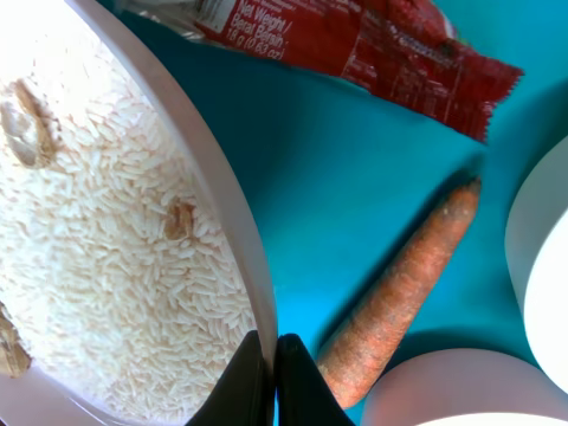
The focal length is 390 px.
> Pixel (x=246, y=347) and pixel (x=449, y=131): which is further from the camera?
Pixel (x=449, y=131)
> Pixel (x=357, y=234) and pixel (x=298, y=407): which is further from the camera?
Pixel (x=357, y=234)
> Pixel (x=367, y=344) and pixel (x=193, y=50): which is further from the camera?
Pixel (x=367, y=344)
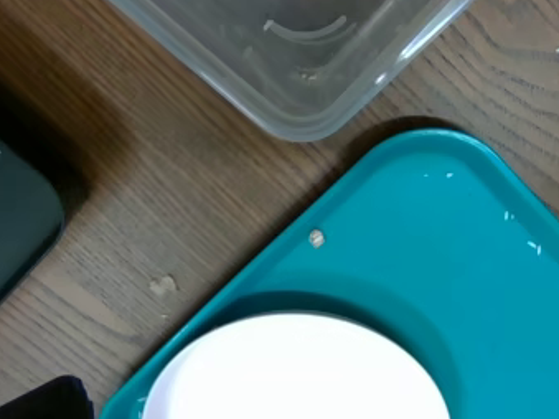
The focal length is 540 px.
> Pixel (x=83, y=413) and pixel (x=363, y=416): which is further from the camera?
Pixel (x=363, y=416)
